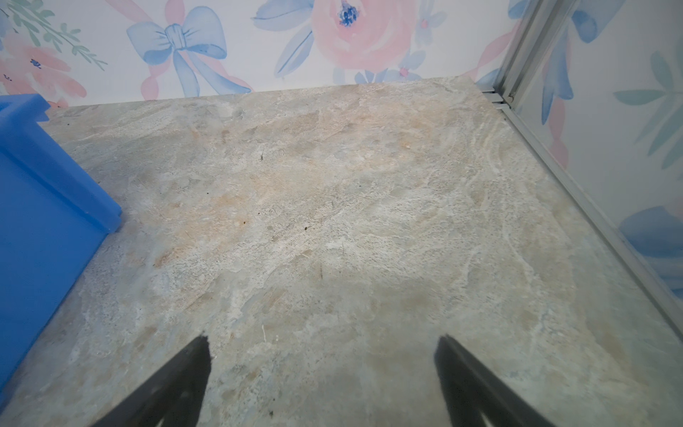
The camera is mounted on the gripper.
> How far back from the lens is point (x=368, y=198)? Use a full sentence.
The z-distance from the camera to point (x=368, y=198) is 24.5cm.
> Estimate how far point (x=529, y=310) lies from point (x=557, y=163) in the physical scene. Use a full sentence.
A straight line from point (x=557, y=163) to point (x=529, y=310) would be 25.8cm long.
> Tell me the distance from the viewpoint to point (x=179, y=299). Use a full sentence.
Point (x=179, y=299) sits 19.6cm from the camera.
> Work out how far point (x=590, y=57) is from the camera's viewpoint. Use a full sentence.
In this image, the depth of point (x=590, y=57) is roughly 27.8cm.
